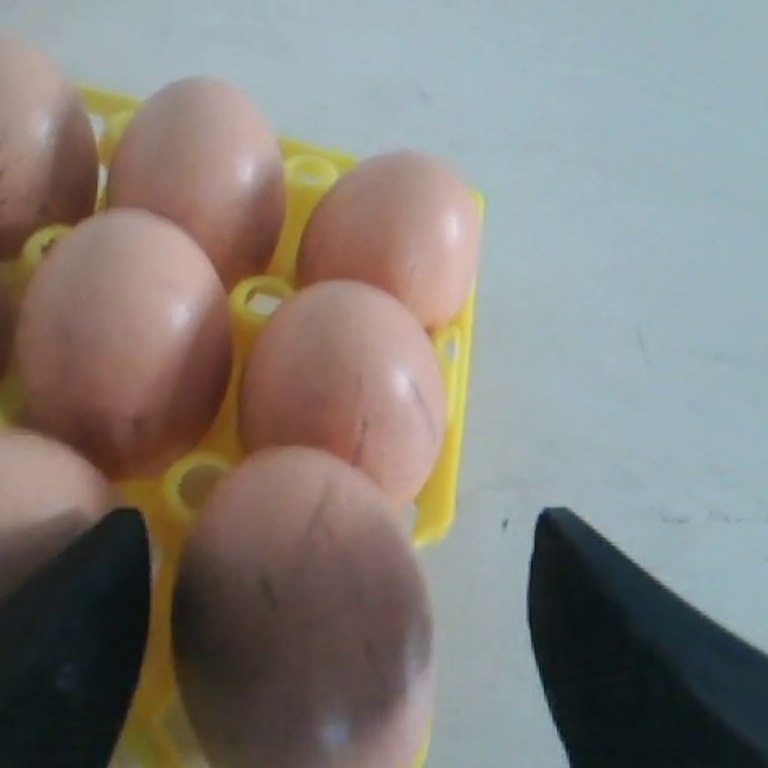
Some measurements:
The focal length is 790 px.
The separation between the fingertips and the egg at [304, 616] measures 15 millimeters.
